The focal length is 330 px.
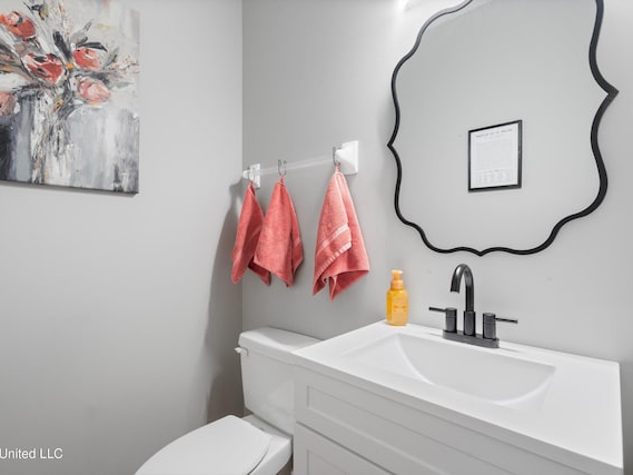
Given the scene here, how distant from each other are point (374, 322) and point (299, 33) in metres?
1.29

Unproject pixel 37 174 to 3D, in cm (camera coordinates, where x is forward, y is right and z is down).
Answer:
(115, -96, -22)

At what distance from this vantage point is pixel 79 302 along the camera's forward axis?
4.12ft

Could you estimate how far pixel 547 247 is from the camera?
850mm

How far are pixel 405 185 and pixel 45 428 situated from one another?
1.53m

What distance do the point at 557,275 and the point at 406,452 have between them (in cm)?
59

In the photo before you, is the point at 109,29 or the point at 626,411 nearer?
the point at 626,411

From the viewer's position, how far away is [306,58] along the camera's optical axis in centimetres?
145

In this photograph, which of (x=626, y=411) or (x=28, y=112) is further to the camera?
(x=28, y=112)

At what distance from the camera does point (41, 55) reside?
1.16 meters

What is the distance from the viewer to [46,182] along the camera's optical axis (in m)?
1.16

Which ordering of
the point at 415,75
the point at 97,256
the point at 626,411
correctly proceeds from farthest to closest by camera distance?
the point at 97,256 > the point at 415,75 > the point at 626,411

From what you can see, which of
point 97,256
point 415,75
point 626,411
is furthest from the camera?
point 97,256

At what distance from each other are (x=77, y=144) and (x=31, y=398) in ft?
3.00

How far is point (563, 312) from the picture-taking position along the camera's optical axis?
2.73 ft

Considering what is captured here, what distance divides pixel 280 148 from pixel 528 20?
3.34 feet

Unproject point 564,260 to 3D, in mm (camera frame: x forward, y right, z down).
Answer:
(831, 638, 60)

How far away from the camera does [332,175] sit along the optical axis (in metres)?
1.35

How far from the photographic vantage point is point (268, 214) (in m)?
1.42

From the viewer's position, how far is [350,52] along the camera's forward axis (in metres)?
1.29

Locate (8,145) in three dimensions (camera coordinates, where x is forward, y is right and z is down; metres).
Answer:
(1.10, -1.01, -0.30)

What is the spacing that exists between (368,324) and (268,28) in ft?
4.79

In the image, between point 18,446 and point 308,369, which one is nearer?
point 308,369
